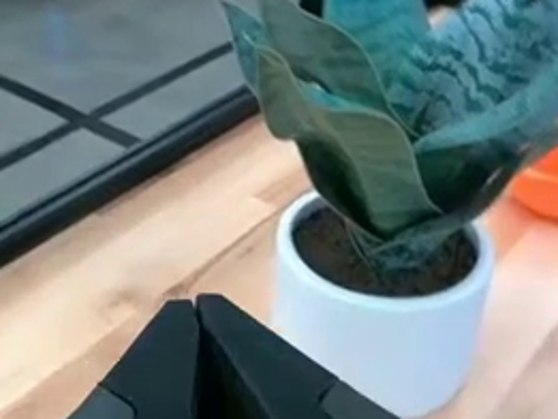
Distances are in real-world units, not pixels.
From the point at (1, 50), how far is the point at (69, 54)? About 0.305 metres.
From the point at (503, 202), how far is the point at (118, 261)? About 0.255 metres.
From the point at (60, 392), how far is the point at (35, 24)? About 2.910 metres.
Is it the point at (35, 24) or the point at (503, 202) that's farther from the camera? The point at (35, 24).
Which is nearer to the camera, would you say: the point at (118, 261) or the point at (69, 54)? The point at (118, 261).
distance from camera to the point at (60, 392)? About 0.342 metres.
Say the depth of the point at (1, 50). About 2.682 metres.
